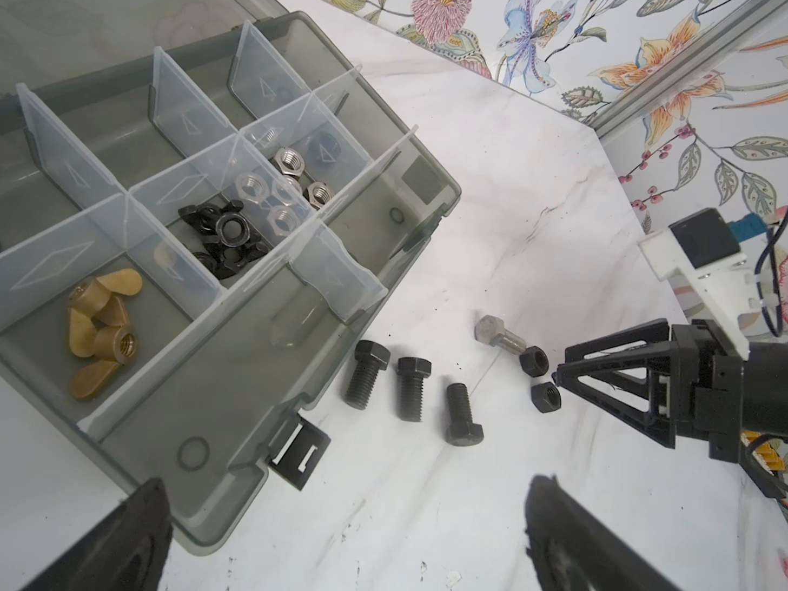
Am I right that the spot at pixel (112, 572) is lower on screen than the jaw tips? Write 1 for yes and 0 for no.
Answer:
1
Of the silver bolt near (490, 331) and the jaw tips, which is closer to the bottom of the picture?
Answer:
the jaw tips
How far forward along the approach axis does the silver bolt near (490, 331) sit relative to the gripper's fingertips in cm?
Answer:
20.8 cm
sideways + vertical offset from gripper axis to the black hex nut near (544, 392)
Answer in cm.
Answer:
right: 17.9 cm; down: 13.6 cm
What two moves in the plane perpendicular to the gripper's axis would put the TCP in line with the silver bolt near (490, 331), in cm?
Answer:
right: 12.6 cm; down: 8.5 cm
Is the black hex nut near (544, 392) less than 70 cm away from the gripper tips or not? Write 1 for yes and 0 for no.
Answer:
1
